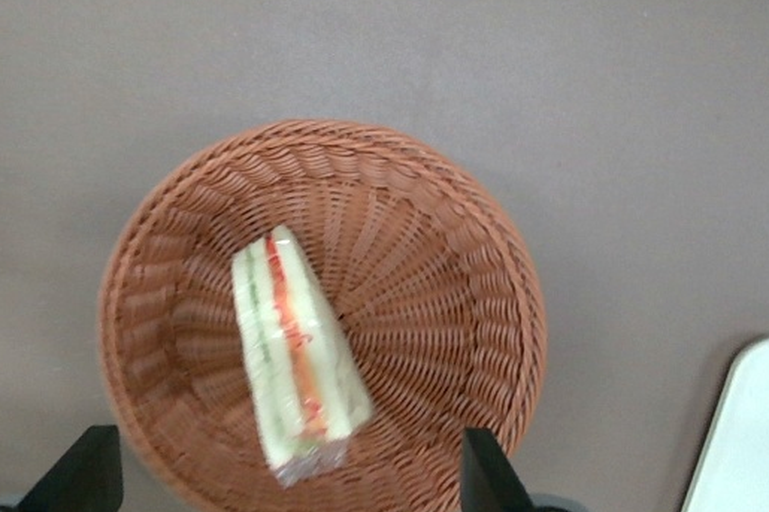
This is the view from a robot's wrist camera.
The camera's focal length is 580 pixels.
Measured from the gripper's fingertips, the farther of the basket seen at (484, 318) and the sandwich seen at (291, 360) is the basket.
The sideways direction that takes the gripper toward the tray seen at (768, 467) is right.
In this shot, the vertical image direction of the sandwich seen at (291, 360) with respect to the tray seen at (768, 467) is up.
